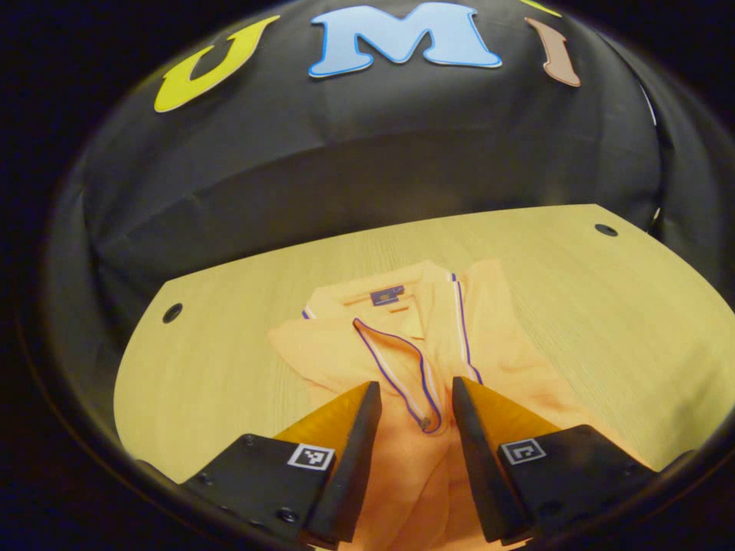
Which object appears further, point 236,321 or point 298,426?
point 236,321

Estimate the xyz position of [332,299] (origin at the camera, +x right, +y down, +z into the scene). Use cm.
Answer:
(-4.3, 3.3, 29.4)

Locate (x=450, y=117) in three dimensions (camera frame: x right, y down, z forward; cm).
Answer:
(13.4, -33.2, 34.2)

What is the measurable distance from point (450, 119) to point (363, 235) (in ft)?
0.99

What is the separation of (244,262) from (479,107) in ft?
1.86

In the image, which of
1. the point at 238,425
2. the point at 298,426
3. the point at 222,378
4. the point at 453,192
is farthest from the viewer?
the point at 453,192

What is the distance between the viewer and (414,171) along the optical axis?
0.41 m

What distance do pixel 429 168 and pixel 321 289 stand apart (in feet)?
1.03

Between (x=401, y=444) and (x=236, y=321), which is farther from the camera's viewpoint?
(x=236, y=321)

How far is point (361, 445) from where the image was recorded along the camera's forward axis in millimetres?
79

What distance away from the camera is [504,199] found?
44.0 centimetres

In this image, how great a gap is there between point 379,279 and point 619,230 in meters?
0.49

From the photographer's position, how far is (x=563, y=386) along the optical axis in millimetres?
119

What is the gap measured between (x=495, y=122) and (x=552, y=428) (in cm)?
52.2

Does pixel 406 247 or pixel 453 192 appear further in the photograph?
pixel 453 192

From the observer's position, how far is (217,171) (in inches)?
15.39

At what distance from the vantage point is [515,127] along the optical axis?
1.098ft

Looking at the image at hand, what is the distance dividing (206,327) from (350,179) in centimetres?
37.1

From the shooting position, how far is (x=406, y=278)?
29.9 cm

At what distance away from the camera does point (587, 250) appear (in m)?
0.26

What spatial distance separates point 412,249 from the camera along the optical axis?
0.36m

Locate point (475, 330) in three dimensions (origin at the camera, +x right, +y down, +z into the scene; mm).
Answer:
(90, 54, 189)

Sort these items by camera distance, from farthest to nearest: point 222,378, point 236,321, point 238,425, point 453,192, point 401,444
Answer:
point 453,192 → point 236,321 → point 222,378 → point 238,425 → point 401,444
